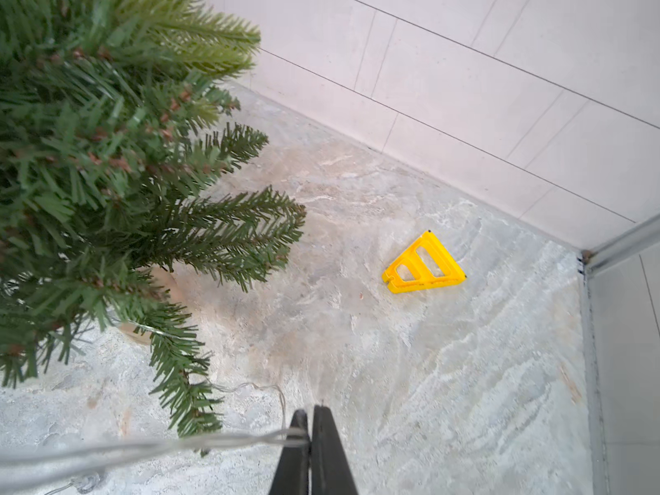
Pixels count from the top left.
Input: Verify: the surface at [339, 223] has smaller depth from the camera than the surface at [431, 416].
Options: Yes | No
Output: No
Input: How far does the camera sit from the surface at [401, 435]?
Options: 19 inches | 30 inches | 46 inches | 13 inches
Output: 13 inches
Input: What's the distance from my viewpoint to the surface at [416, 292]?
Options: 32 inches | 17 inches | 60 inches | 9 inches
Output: 17 inches
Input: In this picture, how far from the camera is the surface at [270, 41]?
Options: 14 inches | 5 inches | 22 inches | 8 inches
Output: 22 inches
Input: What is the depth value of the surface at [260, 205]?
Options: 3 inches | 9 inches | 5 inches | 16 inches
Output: 9 inches
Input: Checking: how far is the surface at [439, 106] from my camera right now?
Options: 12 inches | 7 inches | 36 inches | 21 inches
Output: 21 inches
